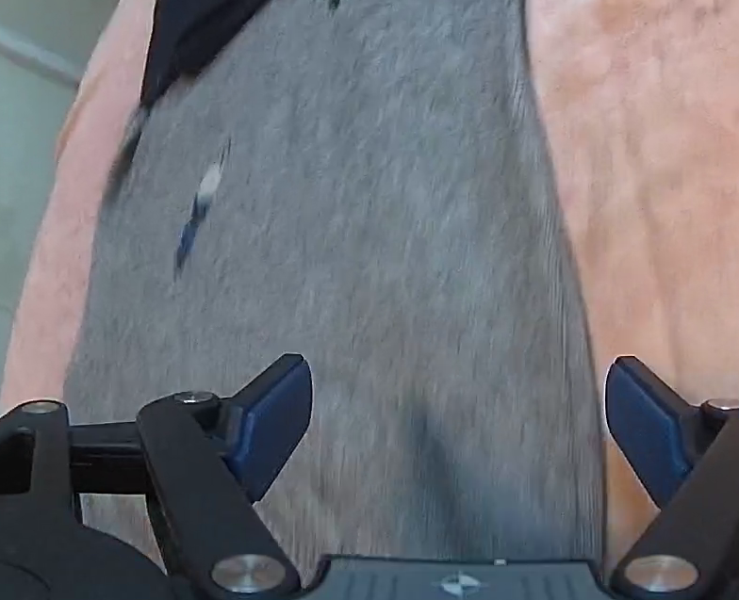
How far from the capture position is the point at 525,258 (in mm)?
192

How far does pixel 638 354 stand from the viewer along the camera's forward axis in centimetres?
15.6

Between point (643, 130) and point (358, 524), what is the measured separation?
0.477ft

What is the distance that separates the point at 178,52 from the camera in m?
0.490

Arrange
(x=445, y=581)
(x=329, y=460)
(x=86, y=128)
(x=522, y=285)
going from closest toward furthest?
1. (x=445, y=581)
2. (x=522, y=285)
3. (x=329, y=460)
4. (x=86, y=128)

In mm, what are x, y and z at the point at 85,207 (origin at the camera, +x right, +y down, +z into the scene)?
(-276, -81, 635)

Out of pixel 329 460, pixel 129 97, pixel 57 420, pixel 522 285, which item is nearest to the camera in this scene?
pixel 57 420

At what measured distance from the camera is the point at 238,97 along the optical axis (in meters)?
0.405

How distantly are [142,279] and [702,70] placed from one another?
1.203 feet

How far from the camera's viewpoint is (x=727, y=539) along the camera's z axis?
6.2cm

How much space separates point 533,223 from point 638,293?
42mm

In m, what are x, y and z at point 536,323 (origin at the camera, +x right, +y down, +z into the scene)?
(0.044, 0.007, 0.183)

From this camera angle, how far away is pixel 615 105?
0.180 meters

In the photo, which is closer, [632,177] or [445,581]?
[445,581]

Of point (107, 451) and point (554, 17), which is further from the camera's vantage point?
point (554, 17)

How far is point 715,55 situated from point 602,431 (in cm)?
10.0

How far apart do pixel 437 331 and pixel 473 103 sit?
0.256 ft

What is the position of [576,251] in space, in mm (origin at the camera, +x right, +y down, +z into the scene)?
(54, -12, 180)

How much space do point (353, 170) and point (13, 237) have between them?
943 millimetres

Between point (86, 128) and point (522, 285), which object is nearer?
point (522, 285)

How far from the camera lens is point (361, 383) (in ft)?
0.766

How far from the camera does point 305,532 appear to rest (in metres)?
0.234

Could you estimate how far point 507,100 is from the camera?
0.214 metres
